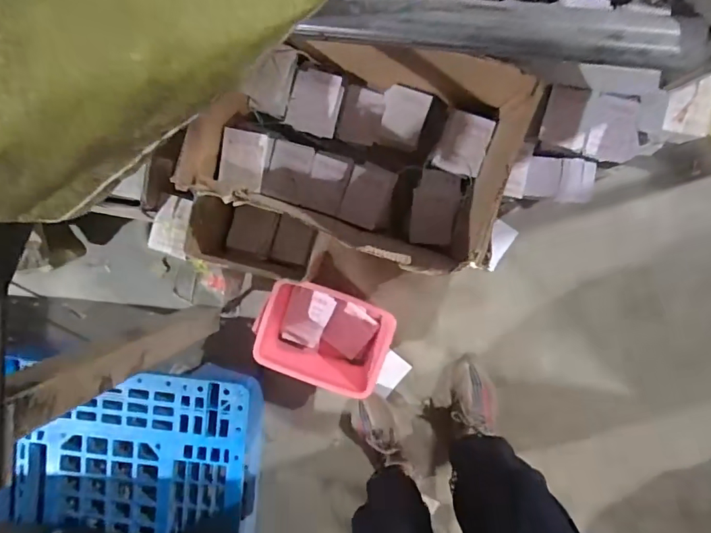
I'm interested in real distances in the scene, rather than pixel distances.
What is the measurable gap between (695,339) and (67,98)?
3.930 feet

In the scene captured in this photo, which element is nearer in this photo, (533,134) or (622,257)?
(533,134)

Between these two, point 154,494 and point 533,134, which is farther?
point 154,494

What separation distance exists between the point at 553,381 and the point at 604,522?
0.34 metres

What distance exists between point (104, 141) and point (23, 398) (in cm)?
40.2

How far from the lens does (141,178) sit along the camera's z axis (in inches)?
34.27

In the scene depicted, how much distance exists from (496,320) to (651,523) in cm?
56.5

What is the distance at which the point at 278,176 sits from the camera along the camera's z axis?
0.91 m

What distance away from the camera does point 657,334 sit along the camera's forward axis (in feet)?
3.29

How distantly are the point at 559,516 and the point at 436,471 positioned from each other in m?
0.55

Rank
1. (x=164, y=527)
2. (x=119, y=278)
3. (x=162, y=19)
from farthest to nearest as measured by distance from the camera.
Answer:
(x=119, y=278)
(x=164, y=527)
(x=162, y=19)

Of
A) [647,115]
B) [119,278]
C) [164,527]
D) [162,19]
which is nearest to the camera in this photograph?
[162,19]

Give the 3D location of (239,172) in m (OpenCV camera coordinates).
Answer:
(-0.212, -0.172, 0.854)

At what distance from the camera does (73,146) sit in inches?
7.00

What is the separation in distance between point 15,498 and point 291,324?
2.188 feet

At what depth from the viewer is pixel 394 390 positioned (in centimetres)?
105.9

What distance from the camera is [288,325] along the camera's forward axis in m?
1.01

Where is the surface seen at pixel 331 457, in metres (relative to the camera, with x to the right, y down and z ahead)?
(-0.055, 0.441, 1.080)

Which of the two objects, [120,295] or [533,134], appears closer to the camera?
[533,134]

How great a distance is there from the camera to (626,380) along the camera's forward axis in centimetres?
101.6

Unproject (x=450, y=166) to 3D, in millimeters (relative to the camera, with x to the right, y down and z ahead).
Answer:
(182, -191, 890)

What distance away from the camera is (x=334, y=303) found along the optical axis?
1.02 m

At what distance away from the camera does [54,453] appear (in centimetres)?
96.1
